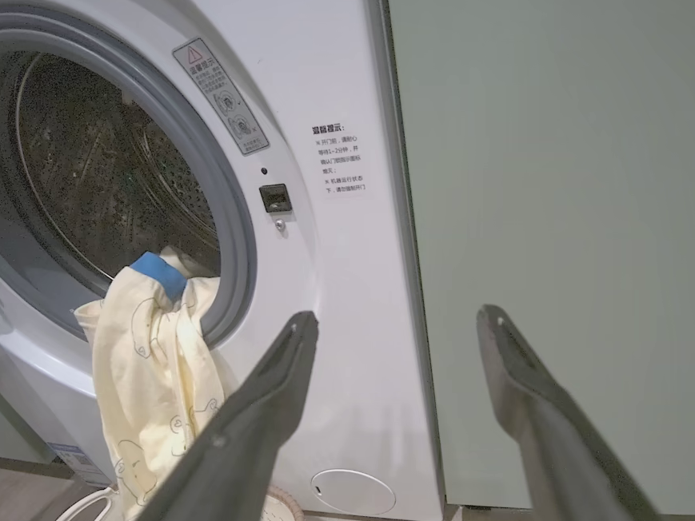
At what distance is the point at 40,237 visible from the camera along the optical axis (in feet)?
1.663

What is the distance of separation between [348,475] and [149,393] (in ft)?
0.825

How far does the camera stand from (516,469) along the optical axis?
40.5cm

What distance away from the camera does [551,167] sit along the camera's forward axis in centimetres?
24.5

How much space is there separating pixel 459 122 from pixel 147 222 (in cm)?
62.2

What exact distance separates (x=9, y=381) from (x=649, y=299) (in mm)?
751

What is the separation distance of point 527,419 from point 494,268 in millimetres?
234

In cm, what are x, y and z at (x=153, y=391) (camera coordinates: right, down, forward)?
(-21.4, 14.6, 45.5)

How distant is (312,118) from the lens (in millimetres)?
269

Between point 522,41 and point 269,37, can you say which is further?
point 269,37

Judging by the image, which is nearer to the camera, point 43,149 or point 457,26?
point 457,26

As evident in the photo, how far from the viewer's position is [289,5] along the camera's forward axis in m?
0.239

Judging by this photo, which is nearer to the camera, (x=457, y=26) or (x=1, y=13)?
(x=457, y=26)

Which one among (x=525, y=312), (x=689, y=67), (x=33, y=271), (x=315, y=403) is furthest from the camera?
(x=33, y=271)

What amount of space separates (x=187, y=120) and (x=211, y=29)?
7.2 centimetres

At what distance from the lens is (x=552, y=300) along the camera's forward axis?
0.292 meters

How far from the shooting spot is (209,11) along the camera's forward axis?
0.253 metres

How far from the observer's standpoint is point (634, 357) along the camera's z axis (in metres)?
0.300

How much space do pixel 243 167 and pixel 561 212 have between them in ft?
0.797

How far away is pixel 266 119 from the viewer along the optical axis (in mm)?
297

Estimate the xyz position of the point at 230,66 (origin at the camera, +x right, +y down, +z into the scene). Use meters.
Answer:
(-0.080, -0.135, 0.285)

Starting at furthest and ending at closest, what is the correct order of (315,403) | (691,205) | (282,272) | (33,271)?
(33,271), (315,403), (282,272), (691,205)

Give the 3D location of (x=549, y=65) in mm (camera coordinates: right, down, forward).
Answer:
(119, -115, 218)
